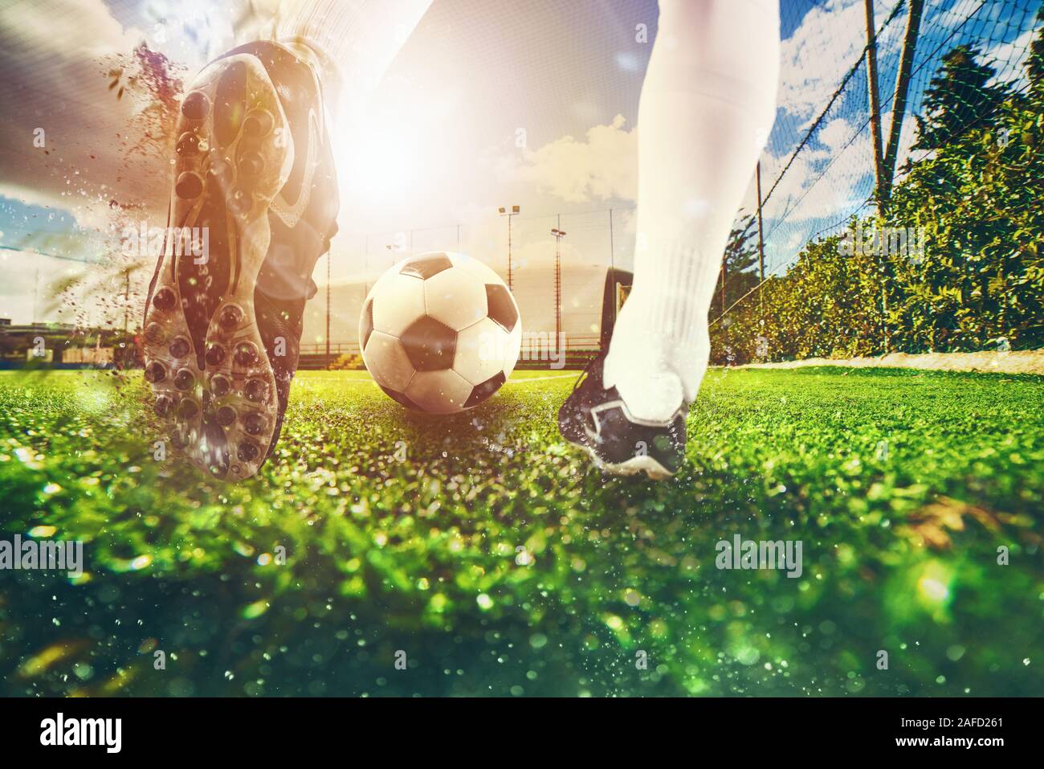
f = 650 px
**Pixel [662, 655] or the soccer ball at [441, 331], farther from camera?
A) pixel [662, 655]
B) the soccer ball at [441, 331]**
B

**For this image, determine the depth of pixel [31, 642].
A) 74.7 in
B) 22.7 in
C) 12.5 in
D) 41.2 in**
B

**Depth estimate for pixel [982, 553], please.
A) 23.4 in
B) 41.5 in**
A

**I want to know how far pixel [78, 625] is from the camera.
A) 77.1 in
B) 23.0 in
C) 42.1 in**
B

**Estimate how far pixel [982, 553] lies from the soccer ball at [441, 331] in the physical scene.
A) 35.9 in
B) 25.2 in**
B

